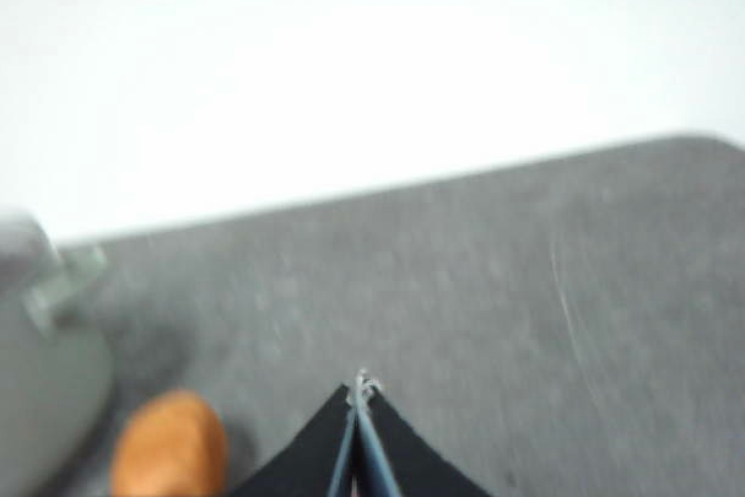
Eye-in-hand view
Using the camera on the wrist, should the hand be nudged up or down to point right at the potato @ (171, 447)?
Down.
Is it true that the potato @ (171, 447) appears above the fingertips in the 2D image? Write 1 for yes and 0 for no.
0.
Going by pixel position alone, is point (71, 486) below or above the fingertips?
Below.
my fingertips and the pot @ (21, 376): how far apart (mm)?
279 mm.
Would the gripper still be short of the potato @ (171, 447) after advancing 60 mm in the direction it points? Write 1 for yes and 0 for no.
1
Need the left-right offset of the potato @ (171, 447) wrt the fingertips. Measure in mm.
Left: 102 mm.
